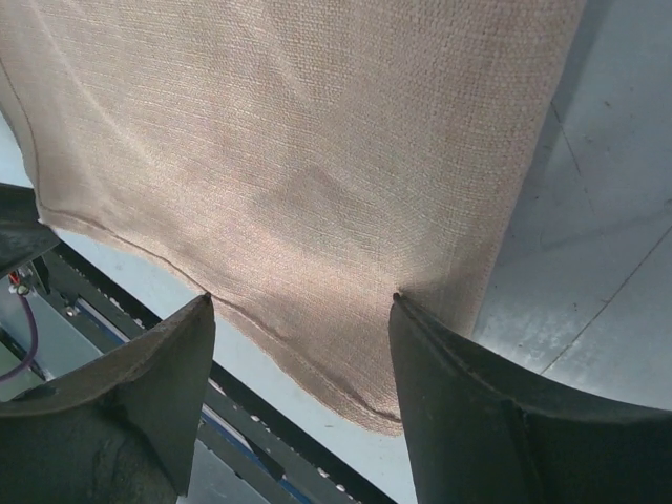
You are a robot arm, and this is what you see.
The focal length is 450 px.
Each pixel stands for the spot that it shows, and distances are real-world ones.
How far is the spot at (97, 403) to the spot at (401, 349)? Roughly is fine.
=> Approximately 9 centimetres
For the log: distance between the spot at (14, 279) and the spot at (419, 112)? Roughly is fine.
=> Approximately 45 centimetres
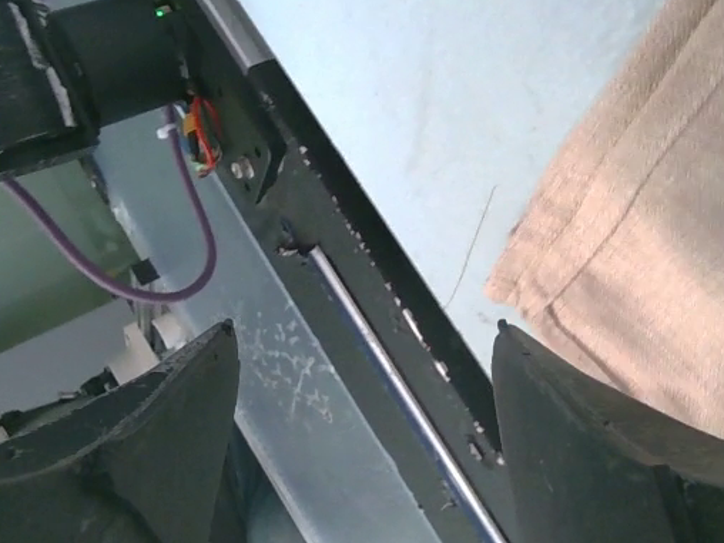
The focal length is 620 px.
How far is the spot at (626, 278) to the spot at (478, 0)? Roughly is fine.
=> Approximately 9 centimetres
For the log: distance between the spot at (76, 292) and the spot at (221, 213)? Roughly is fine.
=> Approximately 156 centimetres
